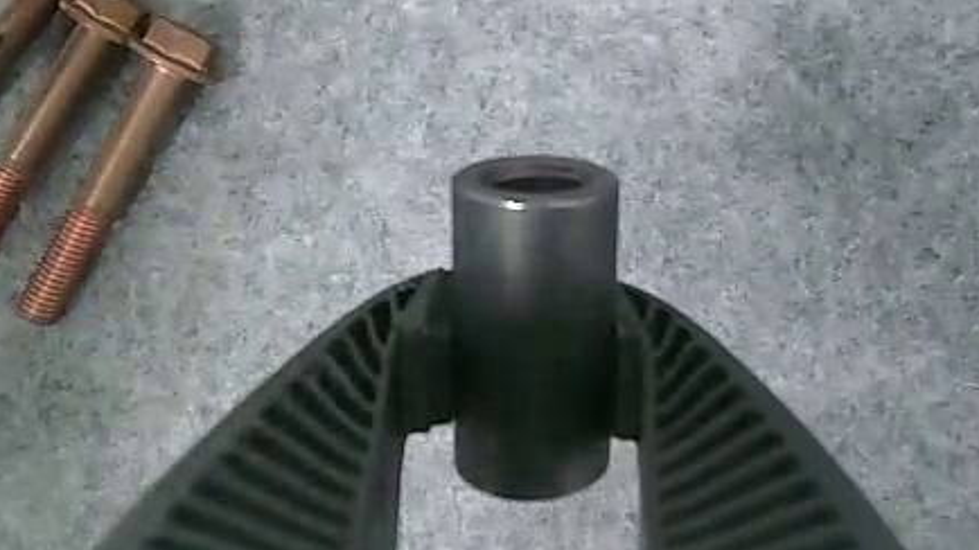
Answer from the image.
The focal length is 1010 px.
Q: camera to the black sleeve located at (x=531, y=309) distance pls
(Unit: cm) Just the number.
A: 12
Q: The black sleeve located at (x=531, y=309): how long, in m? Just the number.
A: 0.04
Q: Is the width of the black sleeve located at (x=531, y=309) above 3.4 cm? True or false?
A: False.
